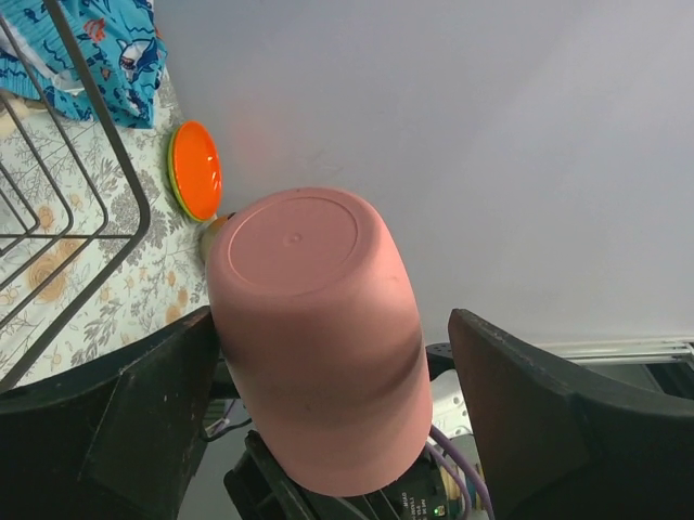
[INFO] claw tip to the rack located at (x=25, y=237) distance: 34 centimetres
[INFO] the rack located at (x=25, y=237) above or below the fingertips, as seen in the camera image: above
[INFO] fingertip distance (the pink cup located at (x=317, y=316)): 4 centimetres
